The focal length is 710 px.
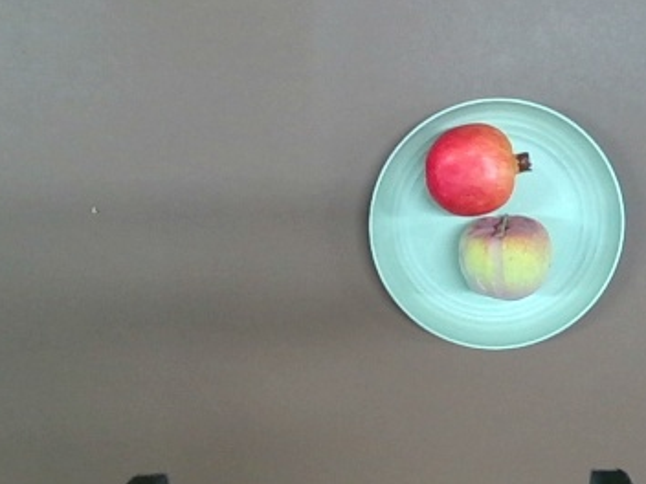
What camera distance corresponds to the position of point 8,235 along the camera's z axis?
2.331ft

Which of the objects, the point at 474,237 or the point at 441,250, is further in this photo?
the point at 441,250

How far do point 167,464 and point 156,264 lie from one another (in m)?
0.202

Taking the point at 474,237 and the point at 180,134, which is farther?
the point at 180,134

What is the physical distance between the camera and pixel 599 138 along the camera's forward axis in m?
0.598

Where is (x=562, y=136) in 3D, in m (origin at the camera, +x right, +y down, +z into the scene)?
(0.208, -0.092, 0.593)

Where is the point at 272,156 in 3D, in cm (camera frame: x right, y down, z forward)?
(-4.3, -7.7, 65.3)

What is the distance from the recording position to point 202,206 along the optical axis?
26.49 inches

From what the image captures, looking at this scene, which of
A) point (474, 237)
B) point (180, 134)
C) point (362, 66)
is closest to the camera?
point (474, 237)

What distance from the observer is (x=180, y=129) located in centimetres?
66.3

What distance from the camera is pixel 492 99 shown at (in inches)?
23.39

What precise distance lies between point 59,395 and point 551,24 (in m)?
0.580

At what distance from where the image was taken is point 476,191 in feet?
1.812

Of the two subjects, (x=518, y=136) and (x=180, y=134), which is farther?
(x=180, y=134)

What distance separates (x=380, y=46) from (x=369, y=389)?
1.043ft

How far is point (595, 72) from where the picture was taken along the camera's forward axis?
1.929 feet

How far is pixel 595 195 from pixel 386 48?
22.5 centimetres

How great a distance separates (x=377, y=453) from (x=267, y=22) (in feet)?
1.360

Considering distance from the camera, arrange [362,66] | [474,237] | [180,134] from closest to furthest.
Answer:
[474,237] < [362,66] < [180,134]

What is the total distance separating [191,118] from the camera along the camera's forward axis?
65.9 cm

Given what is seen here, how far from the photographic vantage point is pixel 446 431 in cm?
67.5

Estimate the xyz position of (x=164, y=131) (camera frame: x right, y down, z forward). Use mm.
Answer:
(-140, -101, 666)

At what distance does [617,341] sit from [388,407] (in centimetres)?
22.5
